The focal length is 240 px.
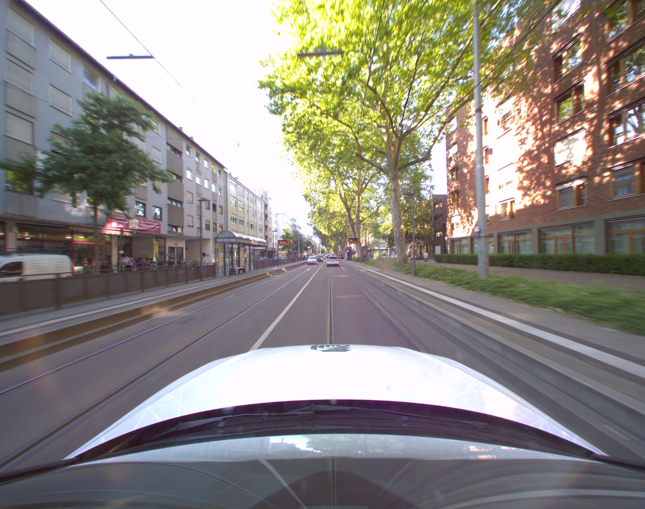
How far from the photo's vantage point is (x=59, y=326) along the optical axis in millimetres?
4469

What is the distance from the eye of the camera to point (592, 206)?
49.2 ft

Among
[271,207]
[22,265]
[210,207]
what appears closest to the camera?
[22,265]

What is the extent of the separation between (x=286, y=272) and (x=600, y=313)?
2121 cm

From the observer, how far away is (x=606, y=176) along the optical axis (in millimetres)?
14225

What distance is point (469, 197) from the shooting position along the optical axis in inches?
1103

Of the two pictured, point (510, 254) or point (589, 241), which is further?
point (510, 254)

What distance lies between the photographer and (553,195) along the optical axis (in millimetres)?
17584

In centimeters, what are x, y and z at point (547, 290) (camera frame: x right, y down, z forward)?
(514, 85, 562)

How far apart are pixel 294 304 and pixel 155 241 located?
20.8m

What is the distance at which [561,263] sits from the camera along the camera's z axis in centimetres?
1514

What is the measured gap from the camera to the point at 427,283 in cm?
978

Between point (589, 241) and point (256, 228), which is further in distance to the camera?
point (256, 228)

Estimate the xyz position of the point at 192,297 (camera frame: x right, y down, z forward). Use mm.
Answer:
(-4670, 1533, 8364)

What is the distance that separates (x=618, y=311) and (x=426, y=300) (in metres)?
3.13

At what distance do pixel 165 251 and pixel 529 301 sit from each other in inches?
1094

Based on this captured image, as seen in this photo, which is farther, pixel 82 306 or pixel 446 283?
pixel 446 283

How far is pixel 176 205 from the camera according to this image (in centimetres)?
2601

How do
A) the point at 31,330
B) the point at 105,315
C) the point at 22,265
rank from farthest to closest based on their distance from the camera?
the point at 22,265
the point at 105,315
the point at 31,330

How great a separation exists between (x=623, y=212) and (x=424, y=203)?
1426 inches

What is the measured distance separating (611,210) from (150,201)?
33.8 m

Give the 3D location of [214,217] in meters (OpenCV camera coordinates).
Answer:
(-15.93, -4.94, 34.14)

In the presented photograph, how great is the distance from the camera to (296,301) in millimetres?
8008
